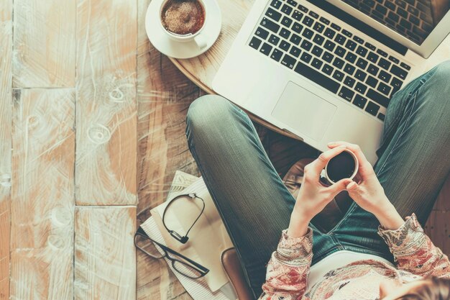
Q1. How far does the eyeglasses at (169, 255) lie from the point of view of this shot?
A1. approx. 1.37 m

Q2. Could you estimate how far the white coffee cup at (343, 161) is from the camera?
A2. approx. 1.06 m

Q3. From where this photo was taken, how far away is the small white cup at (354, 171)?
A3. approx. 1.06 m

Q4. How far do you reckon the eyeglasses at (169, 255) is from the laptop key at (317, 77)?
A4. approx. 0.48 m

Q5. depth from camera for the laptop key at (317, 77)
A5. approx. 1.20 m

